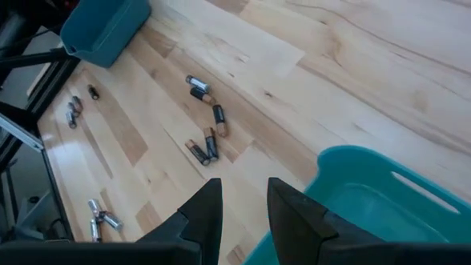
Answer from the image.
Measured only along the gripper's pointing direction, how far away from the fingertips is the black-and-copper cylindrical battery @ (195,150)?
10.2 inches.
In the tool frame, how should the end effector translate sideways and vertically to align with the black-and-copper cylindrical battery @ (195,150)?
1.7 inches to the left, 3.3 inches down.
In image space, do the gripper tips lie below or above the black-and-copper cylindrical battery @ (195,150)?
Below.
